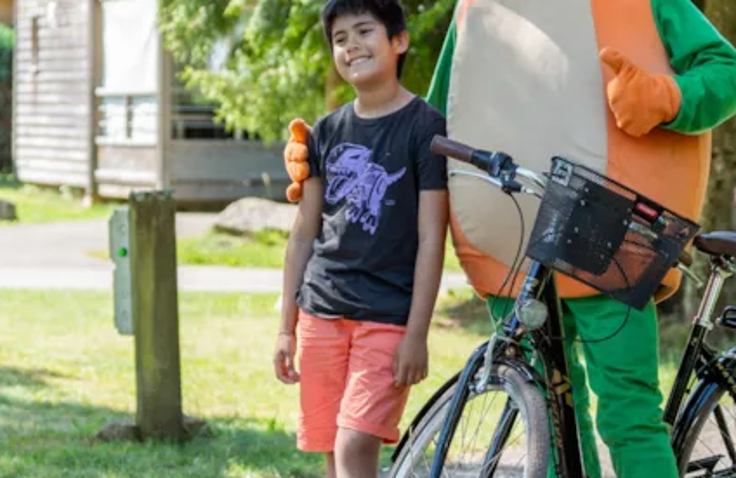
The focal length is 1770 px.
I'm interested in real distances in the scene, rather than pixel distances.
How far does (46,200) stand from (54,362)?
50.1 ft

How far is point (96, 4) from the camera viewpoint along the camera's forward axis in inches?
963

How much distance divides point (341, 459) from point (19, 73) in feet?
79.5

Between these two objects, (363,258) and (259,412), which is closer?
(363,258)

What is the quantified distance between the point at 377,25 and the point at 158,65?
59.3ft

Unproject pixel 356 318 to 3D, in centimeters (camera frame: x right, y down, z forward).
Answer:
(-3, 20, 450)

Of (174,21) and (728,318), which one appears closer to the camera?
(728,318)

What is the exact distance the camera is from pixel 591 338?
4338 mm

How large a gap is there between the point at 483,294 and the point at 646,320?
513 millimetres

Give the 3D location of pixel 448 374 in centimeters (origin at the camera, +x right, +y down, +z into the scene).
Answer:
(45, 76, 995)

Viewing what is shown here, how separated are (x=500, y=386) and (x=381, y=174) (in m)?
0.65

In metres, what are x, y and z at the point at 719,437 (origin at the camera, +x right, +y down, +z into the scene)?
(0.94, 0.53, 4.72)

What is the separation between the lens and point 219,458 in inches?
285

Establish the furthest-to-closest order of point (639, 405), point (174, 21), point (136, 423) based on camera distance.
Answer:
point (174, 21), point (136, 423), point (639, 405)

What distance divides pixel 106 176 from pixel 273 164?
262 centimetres

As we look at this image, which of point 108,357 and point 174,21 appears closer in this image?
point 108,357

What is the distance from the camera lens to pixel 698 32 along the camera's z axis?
454 cm

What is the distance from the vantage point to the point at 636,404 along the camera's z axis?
14.1ft

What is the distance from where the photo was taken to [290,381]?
15.4 ft

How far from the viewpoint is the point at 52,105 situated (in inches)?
1026

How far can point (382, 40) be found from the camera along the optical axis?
4.53 metres

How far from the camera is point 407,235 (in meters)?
4.50

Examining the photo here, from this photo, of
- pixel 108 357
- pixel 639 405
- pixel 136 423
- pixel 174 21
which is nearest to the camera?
pixel 639 405
